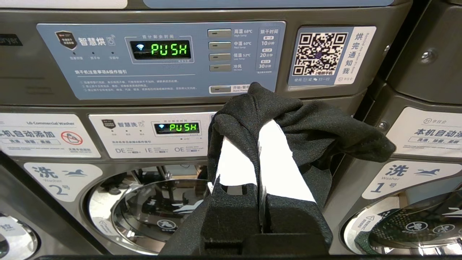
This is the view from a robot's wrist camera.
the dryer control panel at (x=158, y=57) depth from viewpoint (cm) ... 28.7
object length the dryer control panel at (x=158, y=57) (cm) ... 27.4
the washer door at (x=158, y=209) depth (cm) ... 59.5
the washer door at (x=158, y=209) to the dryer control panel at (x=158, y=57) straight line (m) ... 0.433
